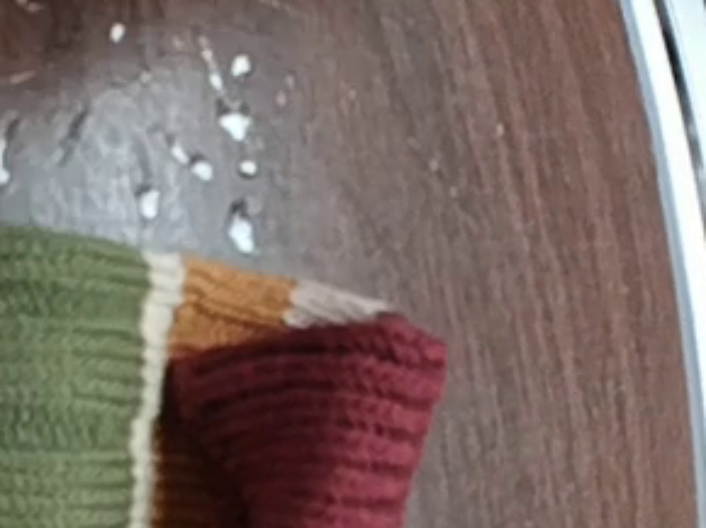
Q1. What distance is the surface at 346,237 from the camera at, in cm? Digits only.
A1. 11.4

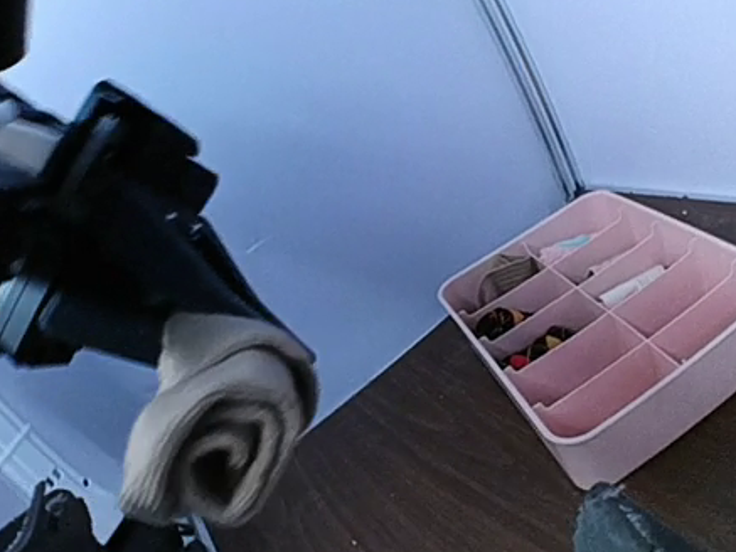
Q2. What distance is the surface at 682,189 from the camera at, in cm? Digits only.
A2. 70.4

